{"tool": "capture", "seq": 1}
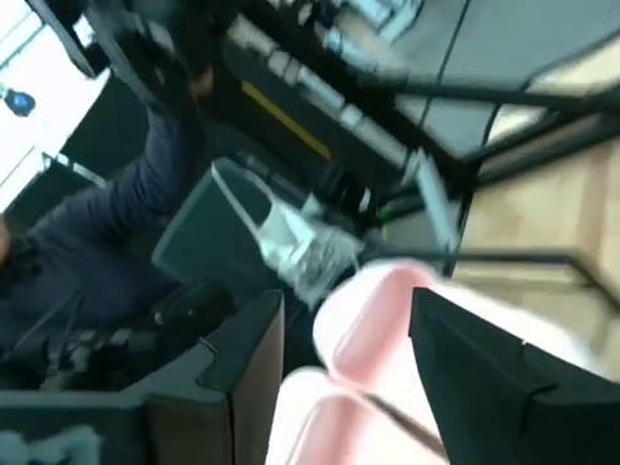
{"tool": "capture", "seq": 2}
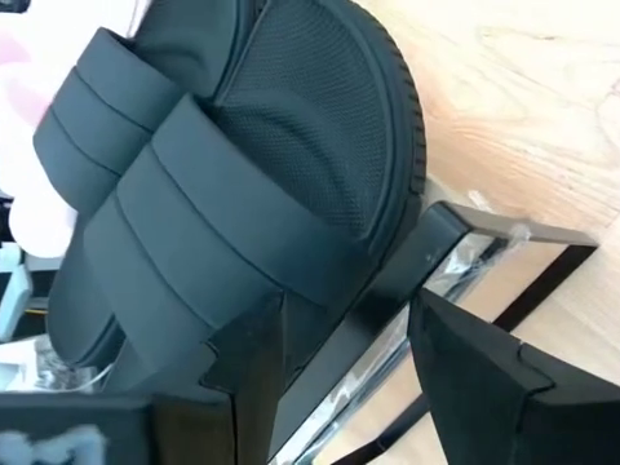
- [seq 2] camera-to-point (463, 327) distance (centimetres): 8.1
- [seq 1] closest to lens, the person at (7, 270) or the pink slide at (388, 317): pink slide
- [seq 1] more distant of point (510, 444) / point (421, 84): point (421, 84)
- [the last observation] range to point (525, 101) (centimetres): 25.1
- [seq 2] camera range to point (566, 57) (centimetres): 23.7
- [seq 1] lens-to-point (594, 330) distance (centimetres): 36.0
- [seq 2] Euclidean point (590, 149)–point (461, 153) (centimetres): 7.2
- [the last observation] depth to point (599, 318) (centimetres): 22.3
